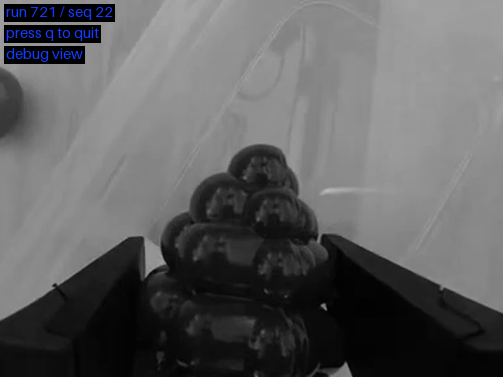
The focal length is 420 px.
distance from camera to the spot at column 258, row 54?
The camera is separated from the spot at column 258, row 54 by 15.0 cm.

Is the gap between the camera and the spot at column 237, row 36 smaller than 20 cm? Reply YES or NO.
YES

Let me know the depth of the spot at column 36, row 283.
The spot at column 36, row 283 is at a depth of 13.8 cm.

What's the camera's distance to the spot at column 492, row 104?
The spot at column 492, row 104 has a depth from the camera of 16.0 cm.

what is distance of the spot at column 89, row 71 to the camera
The distance between the lens and the spot at column 89, row 71 is 14.2 cm.

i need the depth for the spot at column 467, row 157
The distance from the camera to the spot at column 467, row 157 is 15.8 cm.

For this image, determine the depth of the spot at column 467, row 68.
In camera coordinates, the spot at column 467, row 68 has a depth of 15.9 cm.

